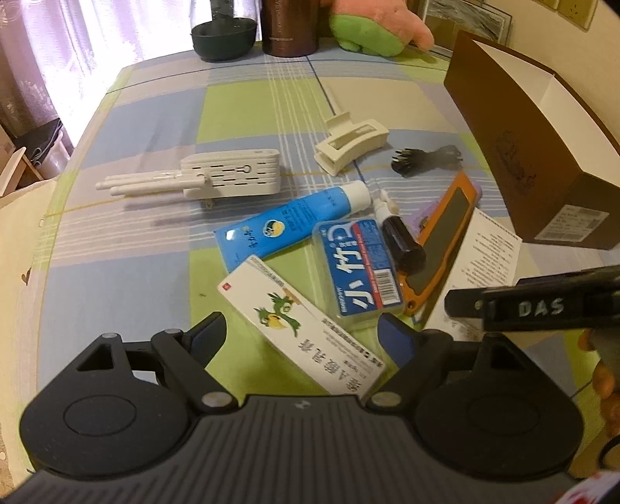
Prompt: How far from the camera would you say the spot at pixel (271,272) is? (Unit: cm) Just the number.
Response: 20.7

Prompt: Is the spot at pixel (83,124) or the spot at pixel (130,292) the nearer one?
Response: spot at pixel (130,292)

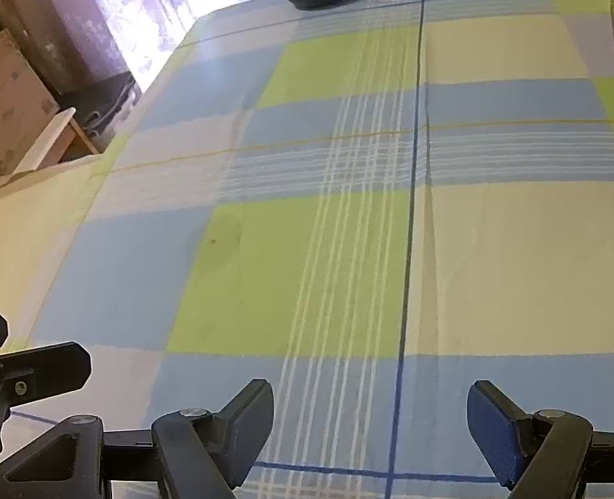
Prompt: How far from the camera would you say the spot at pixel (182,4) is? (Unit: cm) Just the number.
Response: 165.5

Prompt: Is the spot at pixel (517,470) or the spot at pixel (282,496) the nearer one?
Response: spot at pixel (517,470)

